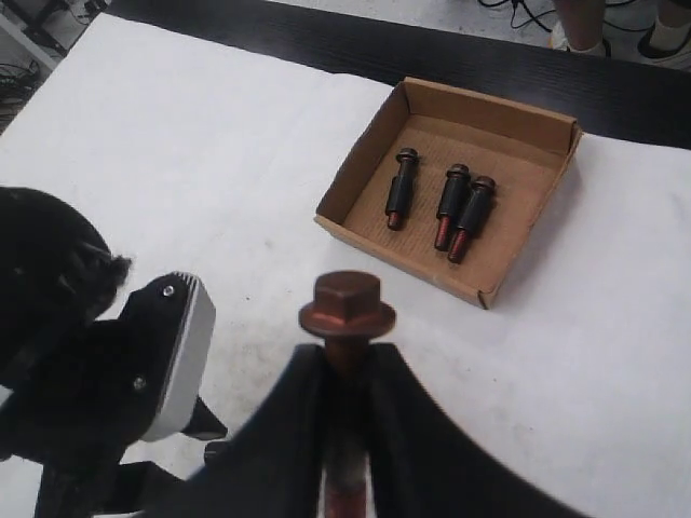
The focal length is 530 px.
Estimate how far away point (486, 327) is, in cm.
39.0
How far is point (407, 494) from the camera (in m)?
0.07
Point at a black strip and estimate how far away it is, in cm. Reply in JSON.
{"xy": [324, 49], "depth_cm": 57.5}
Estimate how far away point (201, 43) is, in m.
0.65
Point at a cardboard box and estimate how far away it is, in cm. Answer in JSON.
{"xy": [368, 177], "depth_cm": 47.4}
